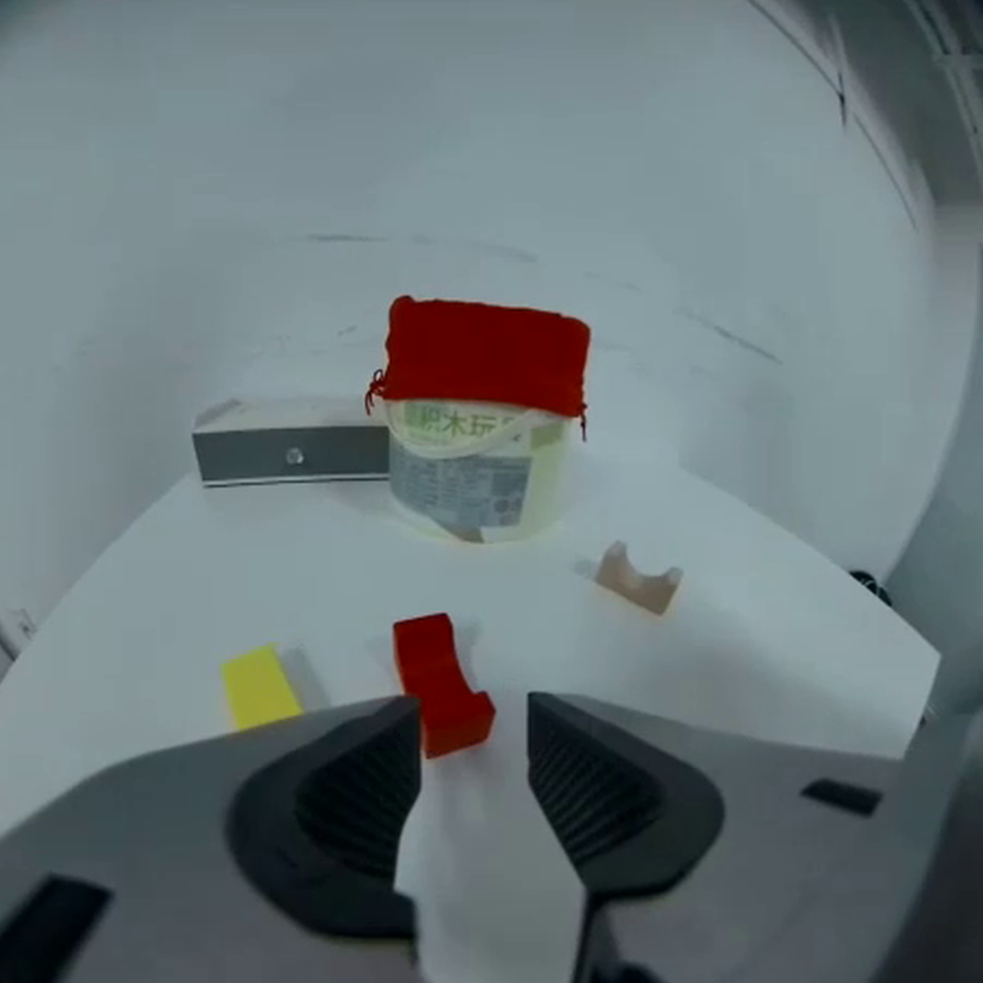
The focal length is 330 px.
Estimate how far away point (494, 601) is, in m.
0.225
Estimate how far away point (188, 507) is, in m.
0.282
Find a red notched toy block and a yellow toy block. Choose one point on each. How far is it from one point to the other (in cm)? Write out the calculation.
Red notched toy block: pixel (440, 681), depth ≈ 14.2 cm
Yellow toy block: pixel (264, 686), depth ≈ 13.3 cm
Offset in the image plane ≈ 8.5 cm
Depth offset = 14.2 − 13.3 = 0.9 cm
Straight-line distance = √(offset in the image plane² + depth offset²) = √(8.5² + 0.9²) = 8.5 cm
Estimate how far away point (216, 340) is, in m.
0.350
